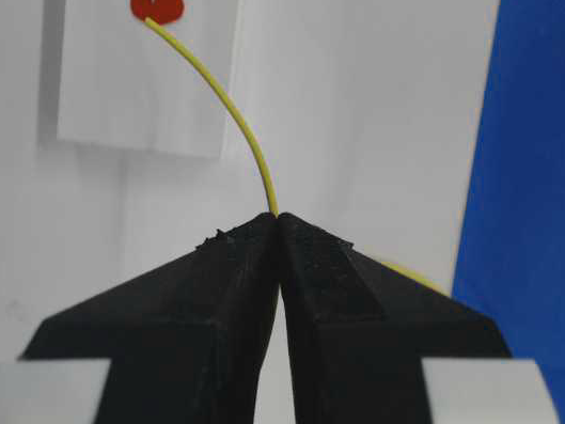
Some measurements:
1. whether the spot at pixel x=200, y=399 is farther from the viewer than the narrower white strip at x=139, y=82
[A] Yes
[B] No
B
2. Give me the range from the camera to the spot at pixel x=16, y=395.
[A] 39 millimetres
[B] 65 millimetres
B
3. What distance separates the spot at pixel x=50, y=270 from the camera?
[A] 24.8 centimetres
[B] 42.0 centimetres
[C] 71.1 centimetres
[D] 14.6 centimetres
A
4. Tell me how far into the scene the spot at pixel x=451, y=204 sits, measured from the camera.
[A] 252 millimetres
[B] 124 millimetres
A
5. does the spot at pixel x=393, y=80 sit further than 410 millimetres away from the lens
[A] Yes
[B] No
B
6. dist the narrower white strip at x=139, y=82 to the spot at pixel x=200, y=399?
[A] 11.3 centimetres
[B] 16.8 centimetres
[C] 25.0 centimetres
B
